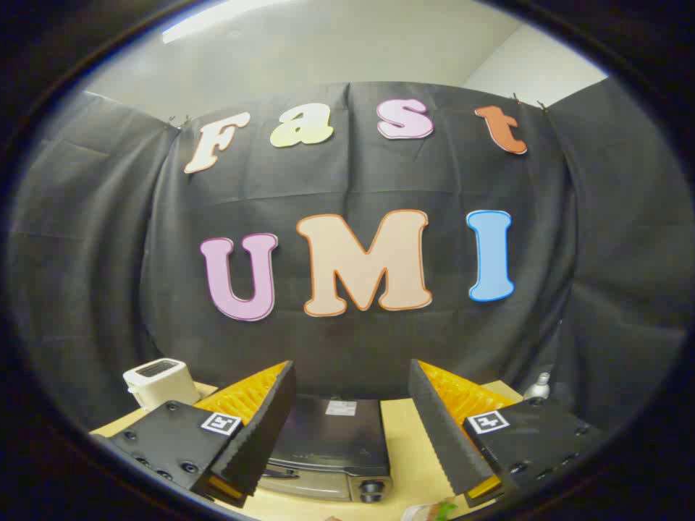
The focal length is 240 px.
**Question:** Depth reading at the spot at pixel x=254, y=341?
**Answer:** 65.1cm

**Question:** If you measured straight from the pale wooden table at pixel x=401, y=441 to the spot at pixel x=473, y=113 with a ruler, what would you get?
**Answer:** 118.6cm

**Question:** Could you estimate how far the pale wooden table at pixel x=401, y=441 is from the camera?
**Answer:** 39.0cm

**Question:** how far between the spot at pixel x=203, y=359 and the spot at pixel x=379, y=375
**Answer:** 62.8cm

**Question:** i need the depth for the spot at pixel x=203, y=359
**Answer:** 67.4cm

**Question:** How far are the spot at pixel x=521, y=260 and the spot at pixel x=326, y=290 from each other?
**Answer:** 59.2cm

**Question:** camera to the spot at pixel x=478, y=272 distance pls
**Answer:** 59.1cm

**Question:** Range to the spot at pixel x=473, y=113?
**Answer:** 60.8cm

